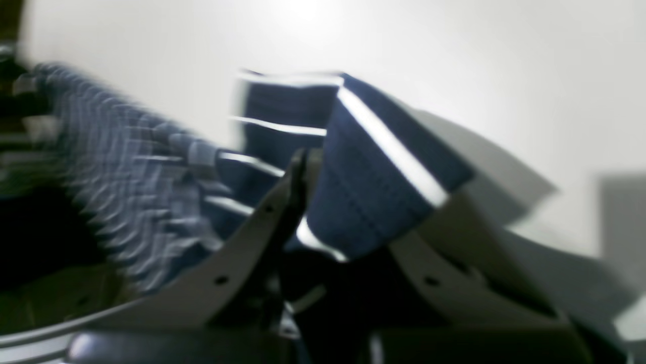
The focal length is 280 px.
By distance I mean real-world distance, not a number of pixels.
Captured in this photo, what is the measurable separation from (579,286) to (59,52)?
0.71 metres

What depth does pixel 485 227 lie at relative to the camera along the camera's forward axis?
11.0cm

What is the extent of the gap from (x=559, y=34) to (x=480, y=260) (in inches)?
3.48

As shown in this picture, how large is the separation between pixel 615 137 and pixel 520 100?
1.24 inches

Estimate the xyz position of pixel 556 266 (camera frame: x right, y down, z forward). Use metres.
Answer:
(0.089, 0.032, 0.104)

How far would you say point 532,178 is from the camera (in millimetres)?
107

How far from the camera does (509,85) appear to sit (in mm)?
108

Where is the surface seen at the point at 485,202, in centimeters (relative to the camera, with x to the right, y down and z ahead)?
(6.6, 0.8, 11.3)

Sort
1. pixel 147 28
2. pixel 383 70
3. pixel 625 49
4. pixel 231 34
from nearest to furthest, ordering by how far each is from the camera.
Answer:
1. pixel 625 49
2. pixel 383 70
3. pixel 231 34
4. pixel 147 28

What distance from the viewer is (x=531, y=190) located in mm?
107

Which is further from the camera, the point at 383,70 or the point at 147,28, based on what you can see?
the point at 147,28

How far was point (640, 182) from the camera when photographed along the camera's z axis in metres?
0.09

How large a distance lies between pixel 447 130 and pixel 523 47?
0.130 feet

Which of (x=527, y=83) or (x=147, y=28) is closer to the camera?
(x=527, y=83)

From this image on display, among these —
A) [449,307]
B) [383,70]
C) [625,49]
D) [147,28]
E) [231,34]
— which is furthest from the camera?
[147,28]

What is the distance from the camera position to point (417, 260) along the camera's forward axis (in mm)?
67

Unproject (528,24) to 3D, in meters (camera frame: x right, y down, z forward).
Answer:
(0.077, -0.059, 0.103)

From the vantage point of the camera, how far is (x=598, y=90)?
0.307ft

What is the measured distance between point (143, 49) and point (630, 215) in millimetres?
379

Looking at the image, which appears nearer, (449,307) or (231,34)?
(449,307)

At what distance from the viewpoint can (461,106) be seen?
119 millimetres

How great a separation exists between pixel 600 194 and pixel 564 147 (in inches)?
0.78

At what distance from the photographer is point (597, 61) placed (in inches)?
3.65
